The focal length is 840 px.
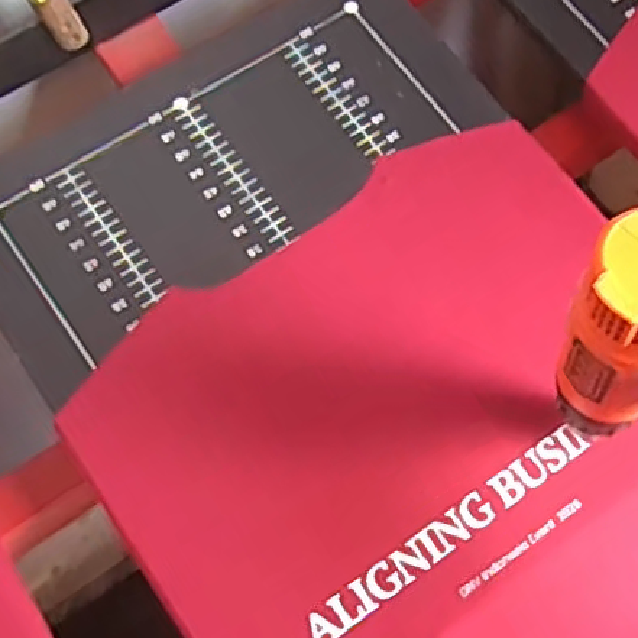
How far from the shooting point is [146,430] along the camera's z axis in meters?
0.598

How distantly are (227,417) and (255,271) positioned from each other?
0.109 meters

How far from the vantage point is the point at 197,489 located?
580mm

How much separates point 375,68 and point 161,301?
25.3 centimetres

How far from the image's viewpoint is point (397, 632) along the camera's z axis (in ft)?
1.766

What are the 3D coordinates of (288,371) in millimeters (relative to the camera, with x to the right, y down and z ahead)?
(-16, 37, 600)

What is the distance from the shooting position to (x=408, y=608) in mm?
543

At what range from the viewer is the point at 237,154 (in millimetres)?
692

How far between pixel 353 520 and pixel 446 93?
0.347 m

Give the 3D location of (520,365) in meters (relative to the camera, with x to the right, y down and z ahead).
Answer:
(0.142, 0.033, 0.577)

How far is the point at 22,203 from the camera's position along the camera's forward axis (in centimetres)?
70.3

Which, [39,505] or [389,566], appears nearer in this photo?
[389,566]

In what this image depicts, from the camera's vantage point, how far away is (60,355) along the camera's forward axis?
666 millimetres

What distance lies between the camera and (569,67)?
0.683 m

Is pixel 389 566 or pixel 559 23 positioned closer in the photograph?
pixel 389 566

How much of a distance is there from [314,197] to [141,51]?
21.2 centimetres

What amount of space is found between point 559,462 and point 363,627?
0.168 m

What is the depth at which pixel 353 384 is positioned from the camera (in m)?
0.590

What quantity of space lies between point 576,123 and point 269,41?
26.8cm

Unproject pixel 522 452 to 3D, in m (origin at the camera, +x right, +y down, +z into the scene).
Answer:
(0.142, 0.092, 0.564)
